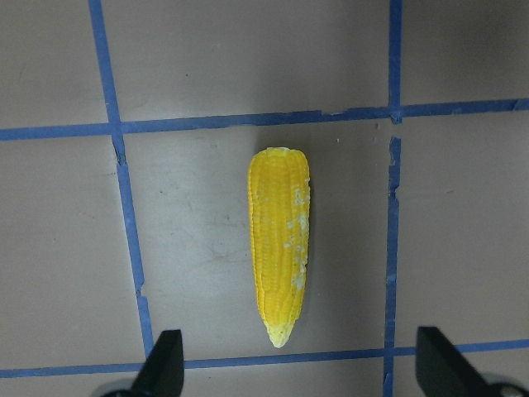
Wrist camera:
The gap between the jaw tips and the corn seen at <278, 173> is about 153mm.
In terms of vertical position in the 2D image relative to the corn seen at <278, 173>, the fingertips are further down.
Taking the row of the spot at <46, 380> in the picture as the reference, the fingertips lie above it.
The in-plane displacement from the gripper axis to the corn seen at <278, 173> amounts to 4mm to the left and 64mm up.
